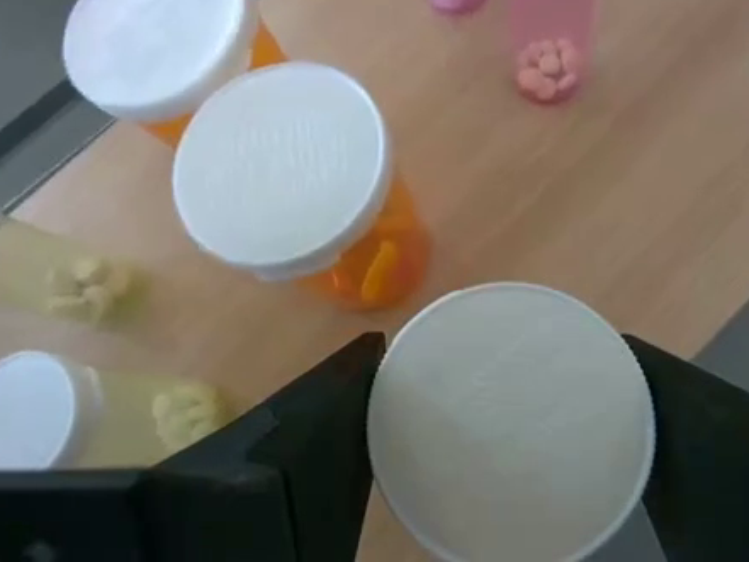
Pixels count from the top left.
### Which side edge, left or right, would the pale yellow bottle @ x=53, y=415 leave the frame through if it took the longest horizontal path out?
right

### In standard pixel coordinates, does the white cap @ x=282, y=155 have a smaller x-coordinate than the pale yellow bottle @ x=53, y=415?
no

